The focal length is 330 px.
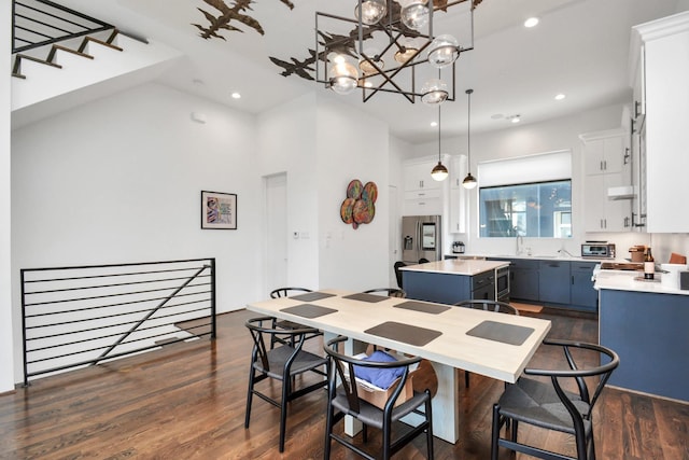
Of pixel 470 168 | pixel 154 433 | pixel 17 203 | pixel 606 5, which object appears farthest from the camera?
pixel 470 168

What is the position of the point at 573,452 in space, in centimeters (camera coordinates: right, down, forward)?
(134, 131, 194)

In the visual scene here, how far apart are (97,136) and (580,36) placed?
18.2ft

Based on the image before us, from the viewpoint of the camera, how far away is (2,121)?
2.70m

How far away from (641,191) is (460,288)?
2014 millimetres

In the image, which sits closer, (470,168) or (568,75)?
(568,75)

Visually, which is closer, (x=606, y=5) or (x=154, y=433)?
(x=154, y=433)

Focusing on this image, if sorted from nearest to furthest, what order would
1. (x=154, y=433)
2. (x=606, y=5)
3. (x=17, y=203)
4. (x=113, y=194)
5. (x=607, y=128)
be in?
(x=154, y=433), (x=606, y=5), (x=17, y=203), (x=113, y=194), (x=607, y=128)

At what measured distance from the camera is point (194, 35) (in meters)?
3.51

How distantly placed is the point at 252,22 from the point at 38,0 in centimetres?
193

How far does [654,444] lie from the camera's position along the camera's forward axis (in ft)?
6.63

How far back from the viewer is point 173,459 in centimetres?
190

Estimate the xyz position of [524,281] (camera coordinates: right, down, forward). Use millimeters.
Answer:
(3099, 888, 5688)

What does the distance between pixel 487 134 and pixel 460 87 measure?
2.32 meters

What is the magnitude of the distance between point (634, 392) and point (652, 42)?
272cm

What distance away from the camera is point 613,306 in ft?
8.98

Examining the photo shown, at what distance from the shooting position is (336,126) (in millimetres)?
5039

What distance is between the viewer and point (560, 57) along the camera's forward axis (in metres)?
3.83

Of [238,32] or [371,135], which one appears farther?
[371,135]

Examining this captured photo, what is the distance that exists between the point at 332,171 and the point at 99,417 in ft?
12.3

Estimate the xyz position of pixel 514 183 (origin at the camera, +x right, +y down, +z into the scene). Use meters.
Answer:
(3.28, -0.89, 6.39)

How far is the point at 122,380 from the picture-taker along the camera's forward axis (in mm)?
2904

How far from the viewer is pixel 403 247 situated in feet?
23.4
